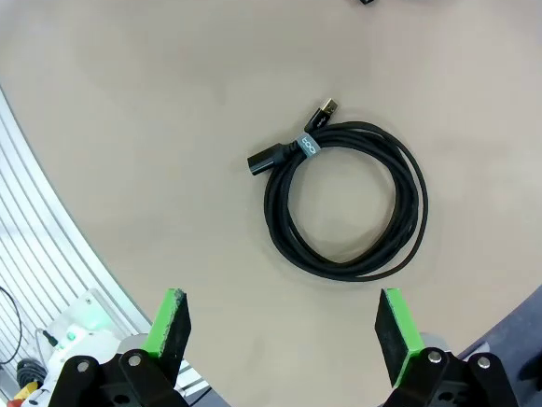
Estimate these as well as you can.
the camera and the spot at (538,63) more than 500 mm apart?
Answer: No
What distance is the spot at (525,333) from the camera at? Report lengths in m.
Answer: I'd say 0.940 m.
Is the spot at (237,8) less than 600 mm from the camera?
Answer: Yes
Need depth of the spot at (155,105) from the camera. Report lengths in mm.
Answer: 283 mm from the camera.
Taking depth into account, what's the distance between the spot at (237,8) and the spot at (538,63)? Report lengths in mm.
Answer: Just about 314 mm.
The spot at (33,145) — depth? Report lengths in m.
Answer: 0.296 m.
